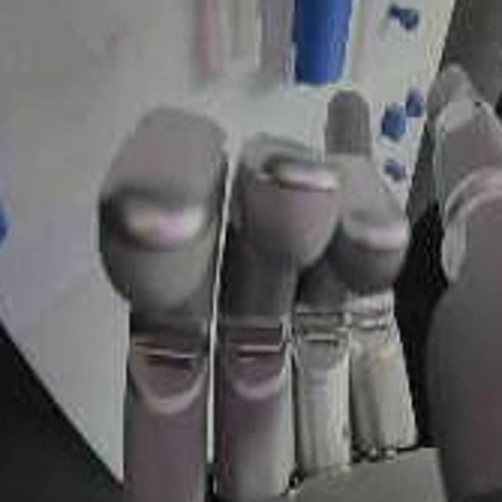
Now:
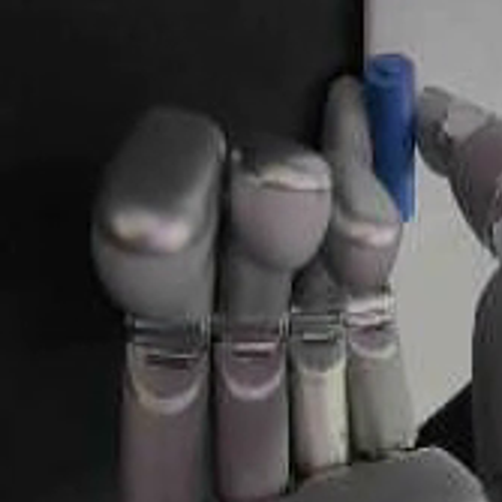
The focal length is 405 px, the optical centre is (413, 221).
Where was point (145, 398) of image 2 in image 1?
moved
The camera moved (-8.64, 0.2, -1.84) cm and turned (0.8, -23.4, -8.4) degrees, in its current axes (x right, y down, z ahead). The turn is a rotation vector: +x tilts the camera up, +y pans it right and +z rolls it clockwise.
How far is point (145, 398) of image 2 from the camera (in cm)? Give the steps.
Same point in image 1: it moved, so can't triangulate
Estimated depth ≈ 6.7 cm
